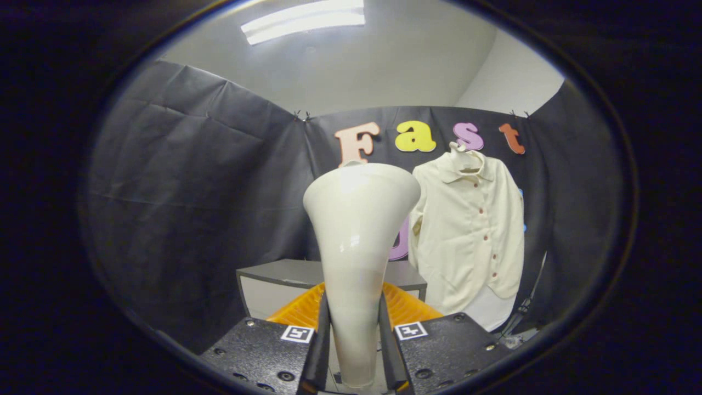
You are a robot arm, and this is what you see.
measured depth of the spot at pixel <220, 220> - 51.4 cm
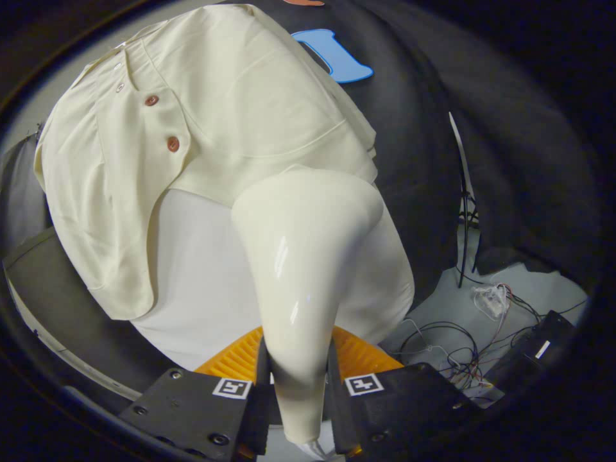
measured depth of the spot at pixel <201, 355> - 18.2 cm
